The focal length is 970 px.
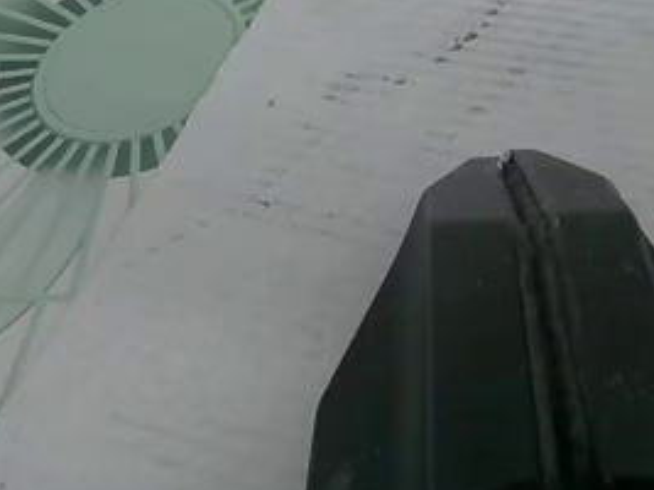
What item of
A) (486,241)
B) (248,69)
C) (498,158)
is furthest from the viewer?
(248,69)

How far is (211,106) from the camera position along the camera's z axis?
12.7 centimetres

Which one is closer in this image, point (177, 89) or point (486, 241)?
point (486, 241)

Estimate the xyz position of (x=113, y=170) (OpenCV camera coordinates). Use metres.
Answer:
(-0.026, -0.010, 0.126)

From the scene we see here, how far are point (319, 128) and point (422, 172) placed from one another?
0.016 metres

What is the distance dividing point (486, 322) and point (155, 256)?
54 mm

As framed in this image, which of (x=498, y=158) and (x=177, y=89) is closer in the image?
(x=498, y=158)

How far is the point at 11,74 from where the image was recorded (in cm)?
14.2

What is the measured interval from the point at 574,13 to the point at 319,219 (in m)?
0.042

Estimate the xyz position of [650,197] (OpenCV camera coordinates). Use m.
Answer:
(0.034, -0.005, 0.099)

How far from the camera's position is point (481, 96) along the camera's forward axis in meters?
0.115

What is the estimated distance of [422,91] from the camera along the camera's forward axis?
0.118 meters

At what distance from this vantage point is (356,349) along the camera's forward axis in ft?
0.255

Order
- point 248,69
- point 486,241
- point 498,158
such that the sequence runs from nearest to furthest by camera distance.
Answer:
point 486,241, point 498,158, point 248,69

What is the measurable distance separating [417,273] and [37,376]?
50mm

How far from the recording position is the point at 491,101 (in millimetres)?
114

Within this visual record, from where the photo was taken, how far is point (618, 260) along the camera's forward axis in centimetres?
7.8

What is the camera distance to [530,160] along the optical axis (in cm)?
10.2

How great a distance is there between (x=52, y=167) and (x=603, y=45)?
2.82 inches

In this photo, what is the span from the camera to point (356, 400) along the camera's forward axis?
0.070m

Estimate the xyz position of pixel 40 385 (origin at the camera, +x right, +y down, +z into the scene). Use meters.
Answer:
(-0.030, 0.014, 0.109)

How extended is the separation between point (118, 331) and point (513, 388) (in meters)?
0.057
